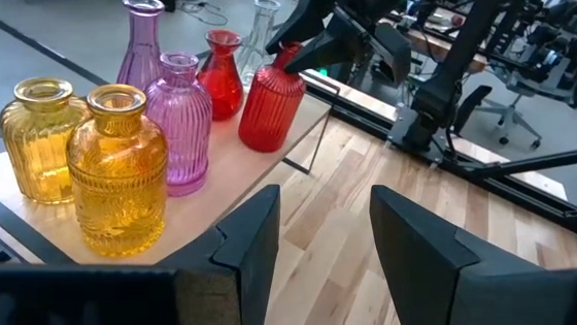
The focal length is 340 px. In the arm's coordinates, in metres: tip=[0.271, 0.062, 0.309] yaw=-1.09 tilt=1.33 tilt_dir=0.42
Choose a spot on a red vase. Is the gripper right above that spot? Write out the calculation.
Red vase: at (278, 88)
Going straight down, the gripper lands: below the image
Error right in the image ~ -0.015 m
Error up in the image ~ 0.241 m
Image right, in the arm's axes = (cos(yaw), sin(yaw)) = (cos(-1.09), sin(-1.09)) = (0.462, -0.887)
Image up, in the arm's axes = (-sin(yaw), cos(yaw)) = (0.887, 0.462)
Move = error right * image right + error up * image up = -0.015 * (0.462, -0.887) + 0.241 * (0.887, 0.462) = (0.207, 0.125) m
Target = tip + move = (0.271, 0.062) + (0.207, 0.125) = (0.478, 0.187) m
Length of the move = sqrt(0.207**2 + 0.125**2) = 0.242 m
Lined up (within 0.02 m)? 0.242 >= 0.02, so no
